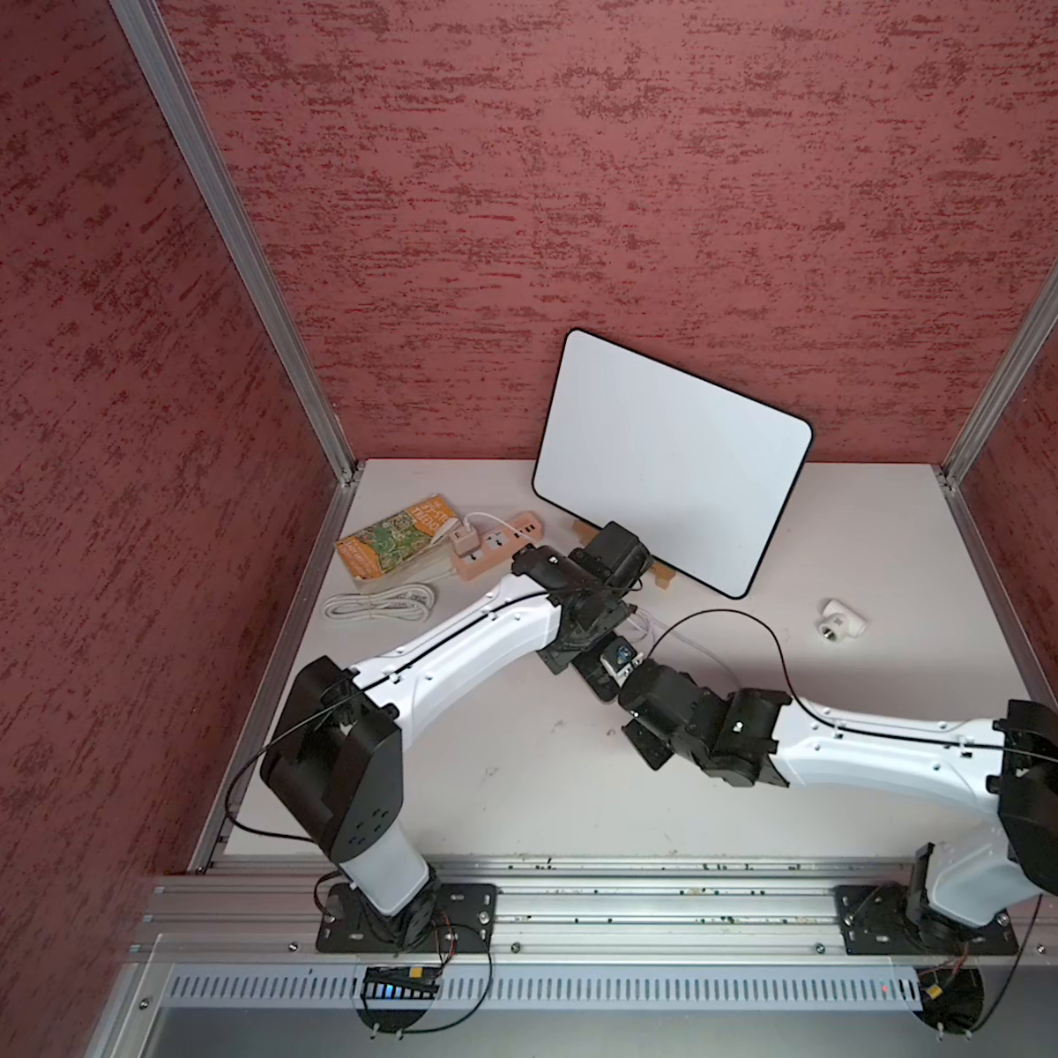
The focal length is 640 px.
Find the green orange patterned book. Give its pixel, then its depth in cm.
(414, 544), 107.6 cm
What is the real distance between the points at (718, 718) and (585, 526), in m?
0.503
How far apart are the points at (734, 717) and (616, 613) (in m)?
0.222
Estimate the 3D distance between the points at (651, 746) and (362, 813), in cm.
36.1
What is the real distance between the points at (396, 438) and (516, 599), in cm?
78.4
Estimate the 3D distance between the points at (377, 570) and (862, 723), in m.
0.788
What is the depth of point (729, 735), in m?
0.585
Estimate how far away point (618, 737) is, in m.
0.895
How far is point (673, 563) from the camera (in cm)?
102.2
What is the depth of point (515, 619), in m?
0.546
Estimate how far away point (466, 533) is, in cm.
102.6
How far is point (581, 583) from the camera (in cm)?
59.5
